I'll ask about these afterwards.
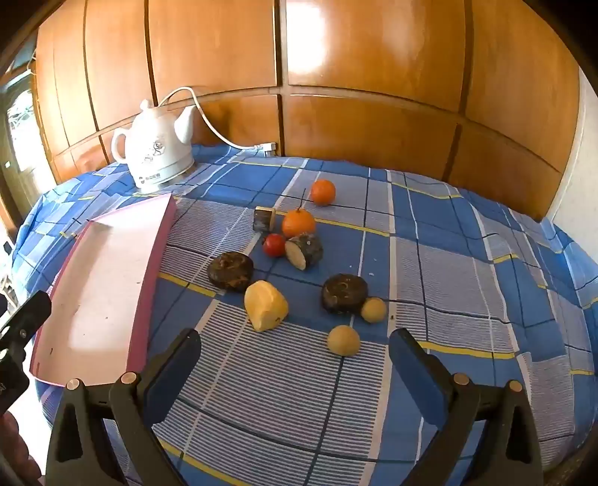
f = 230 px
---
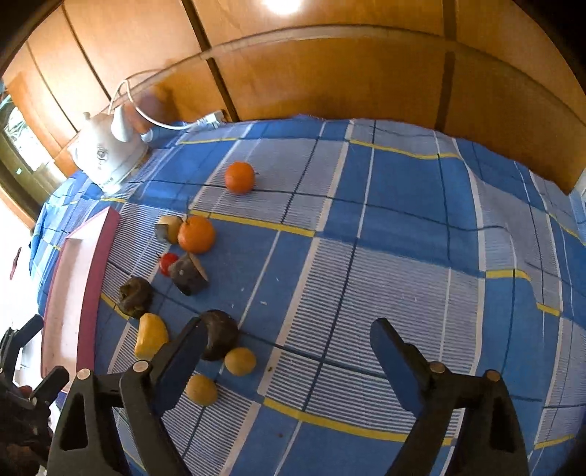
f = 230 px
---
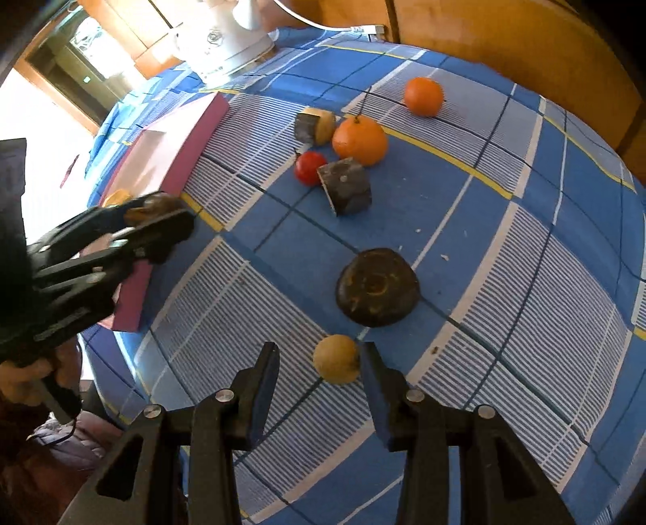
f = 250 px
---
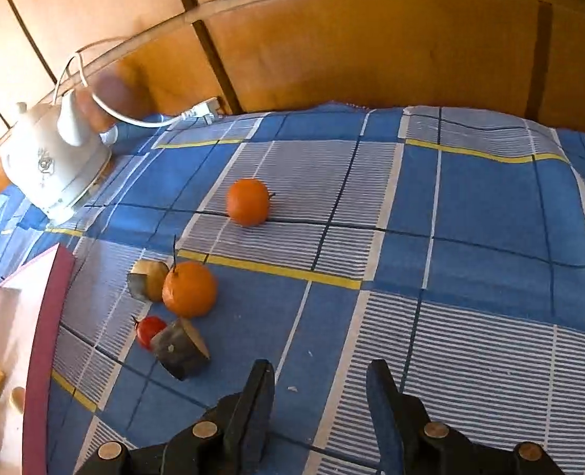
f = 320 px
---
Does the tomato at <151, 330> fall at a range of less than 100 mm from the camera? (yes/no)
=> no
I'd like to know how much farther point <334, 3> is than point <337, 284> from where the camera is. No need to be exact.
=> 59 mm
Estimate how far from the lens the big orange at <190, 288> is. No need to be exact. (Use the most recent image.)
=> 211 mm
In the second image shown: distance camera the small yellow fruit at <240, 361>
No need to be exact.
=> 151 mm
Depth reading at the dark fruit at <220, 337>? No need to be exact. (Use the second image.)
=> 158 mm
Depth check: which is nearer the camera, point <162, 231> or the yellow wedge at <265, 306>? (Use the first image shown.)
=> the yellow wedge at <265, 306>
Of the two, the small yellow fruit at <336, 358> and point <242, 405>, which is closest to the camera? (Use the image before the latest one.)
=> point <242, 405>
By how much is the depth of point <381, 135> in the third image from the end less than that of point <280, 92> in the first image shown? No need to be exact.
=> 130 mm
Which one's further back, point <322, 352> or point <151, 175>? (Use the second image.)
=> point <151, 175>
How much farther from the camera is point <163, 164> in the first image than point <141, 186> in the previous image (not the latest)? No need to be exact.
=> 114 mm
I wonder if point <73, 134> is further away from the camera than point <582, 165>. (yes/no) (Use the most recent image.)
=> yes
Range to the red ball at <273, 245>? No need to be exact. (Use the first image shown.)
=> 249 mm
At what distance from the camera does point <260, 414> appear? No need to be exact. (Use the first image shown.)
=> 143 mm
